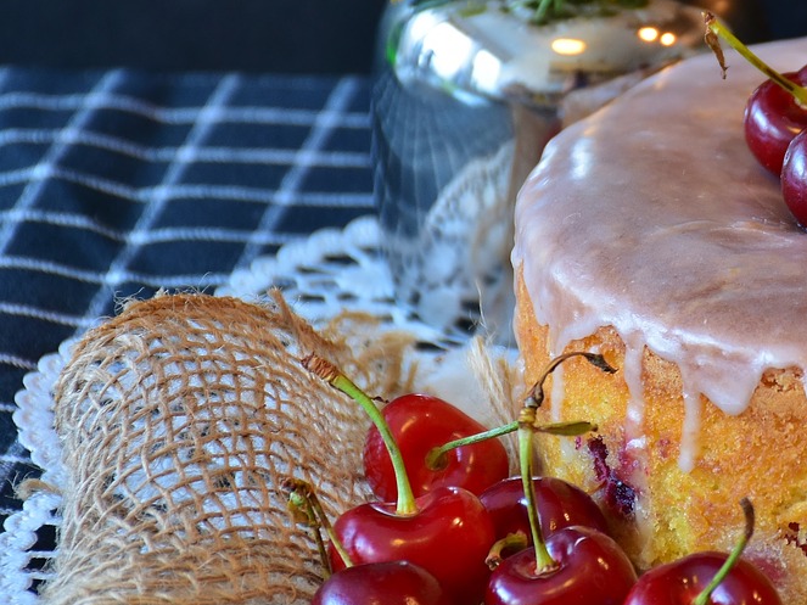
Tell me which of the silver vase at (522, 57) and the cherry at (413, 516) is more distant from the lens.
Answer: Of the silver vase at (522, 57) and the cherry at (413, 516), the more distant from the viewpoint is the silver vase.
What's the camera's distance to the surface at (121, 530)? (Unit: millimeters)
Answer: In this image, the depth of the surface at (121, 530) is roughly 452 mm.
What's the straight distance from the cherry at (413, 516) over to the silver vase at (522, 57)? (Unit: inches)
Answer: The actual distance between the cherry at (413, 516) and the silver vase at (522, 57) is close to 5.3 in.
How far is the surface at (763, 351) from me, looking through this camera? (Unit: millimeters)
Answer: The surface at (763, 351) lies at roughly 438 mm from the camera.
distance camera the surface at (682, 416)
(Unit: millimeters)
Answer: The distance between the lens and the surface at (682, 416) is 450 mm.
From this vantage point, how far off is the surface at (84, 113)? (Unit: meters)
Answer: From the lens, the surface at (84, 113) is about 0.696 m away.
